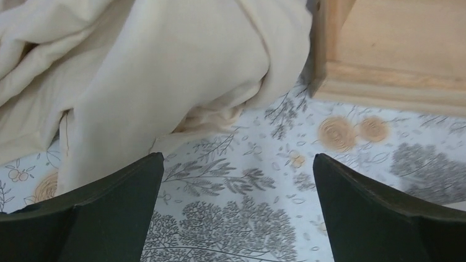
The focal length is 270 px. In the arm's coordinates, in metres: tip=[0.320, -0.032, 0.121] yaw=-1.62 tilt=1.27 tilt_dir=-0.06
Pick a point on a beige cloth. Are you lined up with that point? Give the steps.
Beige cloth: at (129, 59)
Where the gripper would land if lowered straight down: (236, 191)
Gap right in the picture ≈ -0.054 m
Gap up in the picture ≈ 0.037 m
Picture right, in the arm's axes = (cos(yaw), sin(yaw)) = (cos(-1.62), sin(-1.62)) = (-0.049, -0.999)
Picture up, in the arm's axes = (-sin(yaw), cos(yaw)) = (0.999, -0.049)
Move = gap right · picture right + gap up · picture up = -0.054 · (-0.049, -0.999) + 0.037 · (0.999, -0.049) = (0.040, 0.052) m
Goal = tip + move = (0.320, -0.032) + (0.040, 0.052) = (0.360, 0.020) m
Length of the move = √(0.040² + 0.052²) = 0.066 m
Lined up (within 0.02 m)? 0.066 ≥ 0.02, so no
